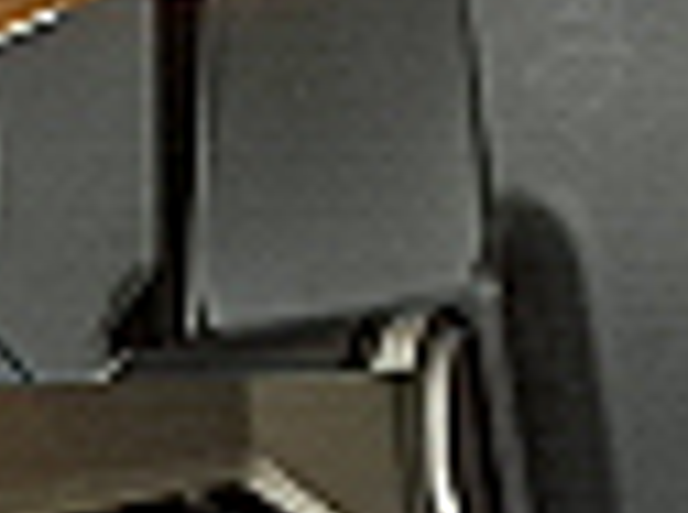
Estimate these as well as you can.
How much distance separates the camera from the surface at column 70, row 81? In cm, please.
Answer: 59.5
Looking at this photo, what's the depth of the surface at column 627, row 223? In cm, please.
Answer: 42.2
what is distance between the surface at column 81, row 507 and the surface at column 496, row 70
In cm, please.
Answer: 30.3
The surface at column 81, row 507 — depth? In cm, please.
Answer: 23.4
